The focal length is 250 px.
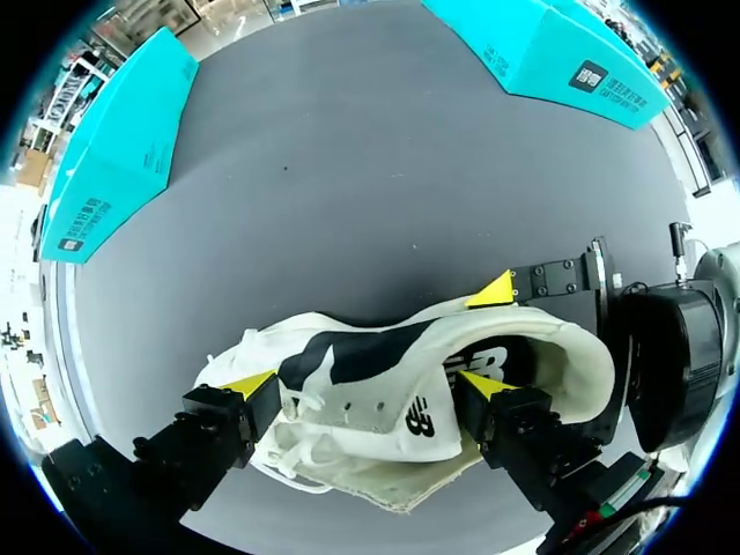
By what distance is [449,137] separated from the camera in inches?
7.37

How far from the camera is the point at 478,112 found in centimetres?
18.6

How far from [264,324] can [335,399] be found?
0.407 ft

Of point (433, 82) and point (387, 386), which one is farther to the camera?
point (433, 82)

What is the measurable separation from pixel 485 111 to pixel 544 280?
189 millimetres

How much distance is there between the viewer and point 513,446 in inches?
1.95

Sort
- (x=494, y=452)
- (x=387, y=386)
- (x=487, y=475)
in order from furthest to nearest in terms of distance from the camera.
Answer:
(x=487, y=475)
(x=387, y=386)
(x=494, y=452)

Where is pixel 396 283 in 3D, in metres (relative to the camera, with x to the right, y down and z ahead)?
(0.021, 0.000, 0.186)

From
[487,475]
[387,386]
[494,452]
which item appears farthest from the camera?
[487,475]

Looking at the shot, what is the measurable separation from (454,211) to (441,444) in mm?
167

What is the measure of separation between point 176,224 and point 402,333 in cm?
26.5

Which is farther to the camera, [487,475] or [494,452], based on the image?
[487,475]

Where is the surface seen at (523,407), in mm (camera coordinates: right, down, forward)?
(51, 41, 61)

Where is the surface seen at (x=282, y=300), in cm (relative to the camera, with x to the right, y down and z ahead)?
(-7.0, 1.4, 19.3)

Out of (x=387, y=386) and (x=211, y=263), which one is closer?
(x=387, y=386)

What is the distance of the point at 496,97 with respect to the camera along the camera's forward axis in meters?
0.185

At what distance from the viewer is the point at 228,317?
0.646 feet

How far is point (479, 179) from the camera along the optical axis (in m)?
0.184

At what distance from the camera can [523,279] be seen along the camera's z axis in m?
0.126

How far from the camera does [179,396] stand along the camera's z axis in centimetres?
20.2

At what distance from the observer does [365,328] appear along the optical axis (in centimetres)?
18.3

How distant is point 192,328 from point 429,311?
228 mm

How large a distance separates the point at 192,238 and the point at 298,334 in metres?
0.171
